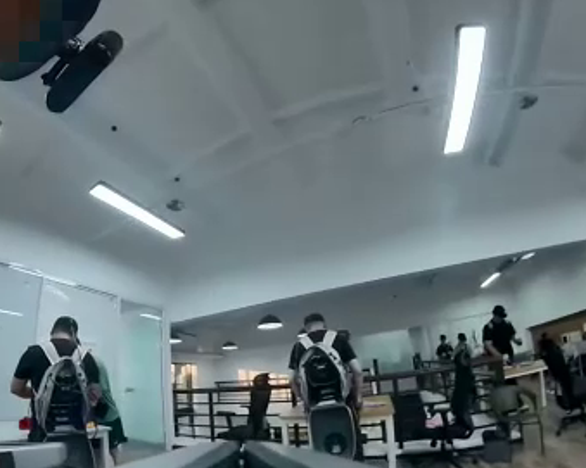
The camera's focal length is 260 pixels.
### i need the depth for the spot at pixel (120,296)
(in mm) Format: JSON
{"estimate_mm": 3177}

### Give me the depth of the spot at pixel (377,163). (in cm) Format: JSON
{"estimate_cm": 366.3}

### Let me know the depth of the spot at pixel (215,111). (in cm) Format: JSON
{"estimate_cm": 272.5}

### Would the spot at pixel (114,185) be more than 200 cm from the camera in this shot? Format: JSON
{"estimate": true}

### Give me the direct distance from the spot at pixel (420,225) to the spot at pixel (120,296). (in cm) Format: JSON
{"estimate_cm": 425.4}

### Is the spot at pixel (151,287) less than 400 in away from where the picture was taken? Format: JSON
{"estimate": true}

